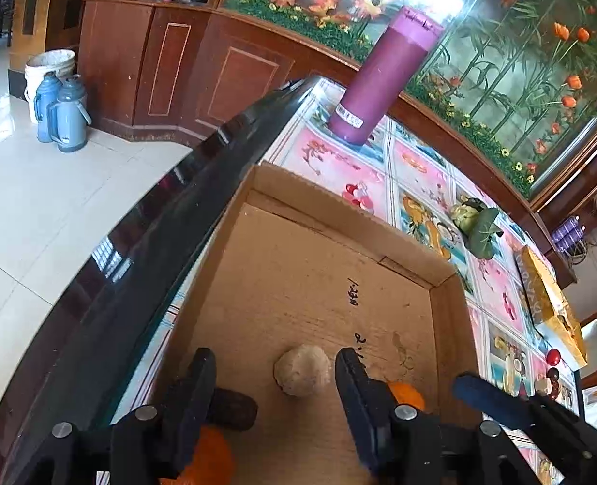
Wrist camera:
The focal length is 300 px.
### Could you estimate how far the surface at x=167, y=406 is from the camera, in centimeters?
7.3 centimeters

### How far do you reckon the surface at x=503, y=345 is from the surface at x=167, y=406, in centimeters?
38.1 centimeters

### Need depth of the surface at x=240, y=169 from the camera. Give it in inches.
9.9 inches

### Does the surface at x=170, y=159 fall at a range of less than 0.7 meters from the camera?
nope

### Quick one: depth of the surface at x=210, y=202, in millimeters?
216 millimeters

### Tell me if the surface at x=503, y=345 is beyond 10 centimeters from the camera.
yep

